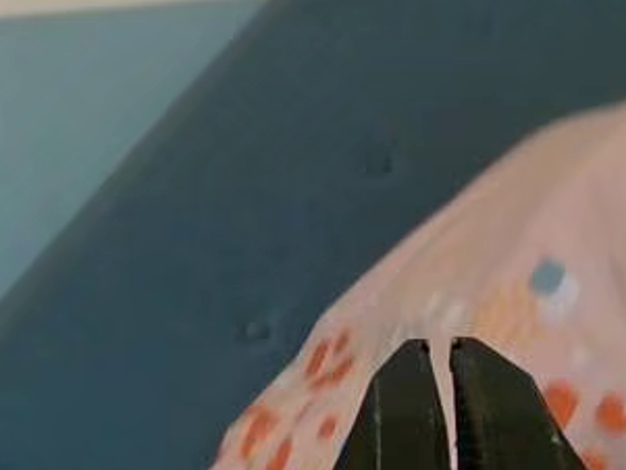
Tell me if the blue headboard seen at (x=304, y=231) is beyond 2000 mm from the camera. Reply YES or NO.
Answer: NO
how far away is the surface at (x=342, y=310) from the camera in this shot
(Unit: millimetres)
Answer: I'd estimate 750 mm.
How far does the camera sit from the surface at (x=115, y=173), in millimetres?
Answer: It's roughly 858 mm from the lens.
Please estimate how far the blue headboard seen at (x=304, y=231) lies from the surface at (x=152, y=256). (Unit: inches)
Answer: About 5.9 in.
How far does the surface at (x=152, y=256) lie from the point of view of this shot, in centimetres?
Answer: Roughly 82.8 cm.
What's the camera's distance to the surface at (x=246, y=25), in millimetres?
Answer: The camera is 913 mm from the surface at (x=246, y=25).
